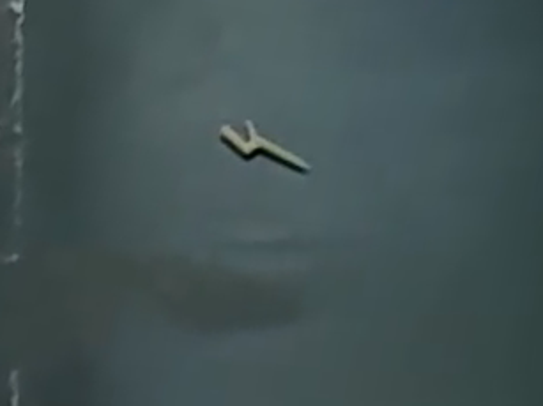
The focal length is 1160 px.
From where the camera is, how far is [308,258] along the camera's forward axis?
0.319m

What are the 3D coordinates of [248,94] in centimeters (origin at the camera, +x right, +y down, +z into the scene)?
(-0.7, -3.4, 36.6)

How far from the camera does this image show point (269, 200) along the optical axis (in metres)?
0.331

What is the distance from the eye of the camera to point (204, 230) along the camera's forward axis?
32.3 centimetres

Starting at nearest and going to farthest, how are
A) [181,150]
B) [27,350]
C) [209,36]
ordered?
[27,350]
[181,150]
[209,36]

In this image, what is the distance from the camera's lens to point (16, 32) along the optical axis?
0.377 metres

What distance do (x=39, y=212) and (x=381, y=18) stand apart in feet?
0.429

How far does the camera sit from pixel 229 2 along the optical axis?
38.8cm

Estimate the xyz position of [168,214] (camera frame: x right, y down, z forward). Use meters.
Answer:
(-0.029, 0.003, 0.328)

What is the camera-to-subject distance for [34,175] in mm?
344

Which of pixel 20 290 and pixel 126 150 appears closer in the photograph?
pixel 20 290

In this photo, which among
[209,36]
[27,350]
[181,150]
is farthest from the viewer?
[209,36]

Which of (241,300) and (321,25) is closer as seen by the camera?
(241,300)

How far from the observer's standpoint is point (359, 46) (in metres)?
0.377

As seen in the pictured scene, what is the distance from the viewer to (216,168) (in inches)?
13.40

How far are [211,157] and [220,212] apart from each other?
24 millimetres

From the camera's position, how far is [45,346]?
0.308 meters

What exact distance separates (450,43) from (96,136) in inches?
4.67

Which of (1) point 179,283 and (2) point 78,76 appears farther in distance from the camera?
(2) point 78,76

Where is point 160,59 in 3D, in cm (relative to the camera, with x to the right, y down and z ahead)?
(-3.6, -4.7, 37.5)

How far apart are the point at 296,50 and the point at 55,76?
78 millimetres

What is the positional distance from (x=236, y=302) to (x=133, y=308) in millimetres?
28

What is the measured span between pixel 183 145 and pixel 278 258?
0.052 meters
